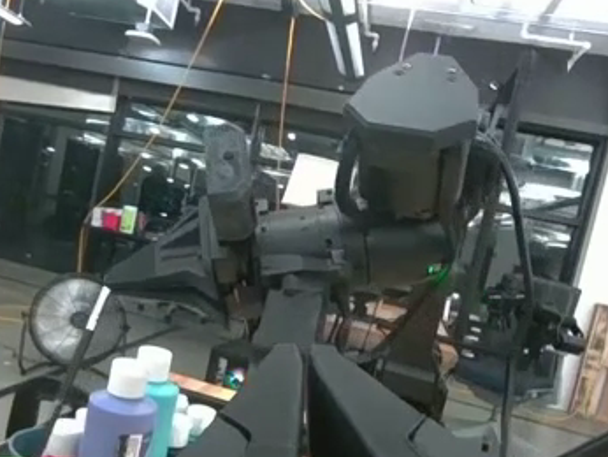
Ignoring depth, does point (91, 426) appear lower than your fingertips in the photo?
yes
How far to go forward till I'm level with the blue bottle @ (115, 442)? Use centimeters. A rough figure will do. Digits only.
23
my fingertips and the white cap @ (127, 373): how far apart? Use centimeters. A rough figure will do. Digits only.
33
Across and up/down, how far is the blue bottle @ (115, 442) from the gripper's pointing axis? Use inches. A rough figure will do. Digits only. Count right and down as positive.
-4, 8
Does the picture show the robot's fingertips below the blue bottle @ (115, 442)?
no
